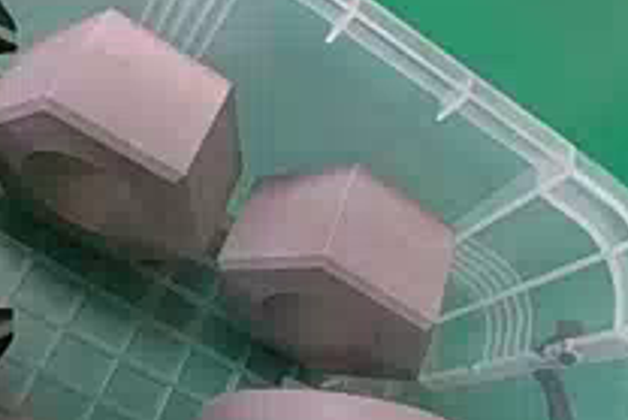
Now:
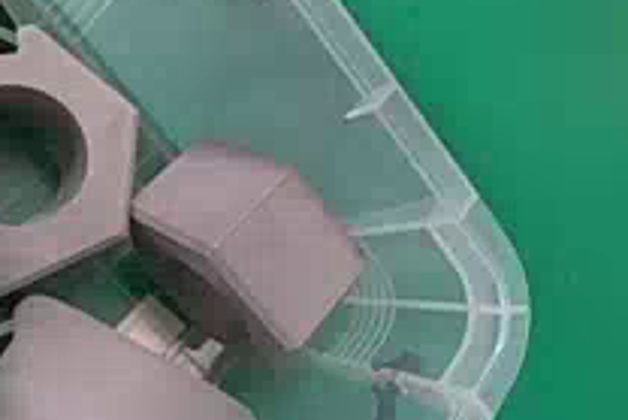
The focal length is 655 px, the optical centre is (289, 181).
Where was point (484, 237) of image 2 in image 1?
[595, 179]
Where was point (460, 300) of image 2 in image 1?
[592, 252]
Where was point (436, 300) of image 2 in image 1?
[566, 264]
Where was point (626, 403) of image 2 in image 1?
out of view
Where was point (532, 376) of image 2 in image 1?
out of view
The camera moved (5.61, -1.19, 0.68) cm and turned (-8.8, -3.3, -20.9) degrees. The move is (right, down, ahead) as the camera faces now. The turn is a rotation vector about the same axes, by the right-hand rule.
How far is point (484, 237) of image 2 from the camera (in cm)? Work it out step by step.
Match in image 1: (595, 179)
Lens distortion: small
Without the rotation = (595, 179) rotated by (8.8, 3.3, 20.9) degrees = (639, 198)
Parallax in x = 639 − 484 = 155 px
Pixels from centre = 639 − 289 = 350 px
Depth = (focal length × move right − pixels from centre × move ahead) ÷ parallax = (655 × 5.61 − 350 × 0.68) ÷ 155 = (3674.55 − 238) ÷ 155 = 3436.55 ÷ 155 = 22.2 cm
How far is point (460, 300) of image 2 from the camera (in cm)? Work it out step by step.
Match in image 1: (592, 252)
Lens distortion: small
Without the rotation = (592, 252) rotated by (8.8, 3.3, 20.9) degrees = (604, 265)
Parallax in x = 604 − 460 = 144 px
Pixels from centre = 604 − 289 = 315 px
Depth = (focal length × move right − pixels from centre × move ahead) ÷ parallax = (655 × 5.61 − 315 × 0.68) ÷ 144 = (3674.55 − 214.2) ÷ 144 = 3460.35 ÷ 144 = 24.0 cm
